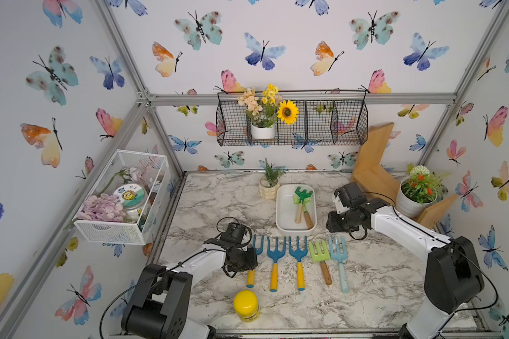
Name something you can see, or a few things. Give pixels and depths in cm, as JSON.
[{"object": "small potted green plant", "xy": [269, 184], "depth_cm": 112.2}, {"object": "white pot with flowers", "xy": [263, 112], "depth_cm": 88.0}, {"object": "white pot red flowers", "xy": [421, 187], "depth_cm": 83.7}]
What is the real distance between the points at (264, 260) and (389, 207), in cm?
51.3
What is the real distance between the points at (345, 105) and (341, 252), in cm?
56.6
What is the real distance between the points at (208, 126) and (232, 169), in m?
0.26
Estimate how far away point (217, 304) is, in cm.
84.5
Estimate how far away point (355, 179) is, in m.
1.13
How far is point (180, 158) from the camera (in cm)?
120.3
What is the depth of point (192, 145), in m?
1.15
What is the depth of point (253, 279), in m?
0.88
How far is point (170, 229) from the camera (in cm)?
103.3
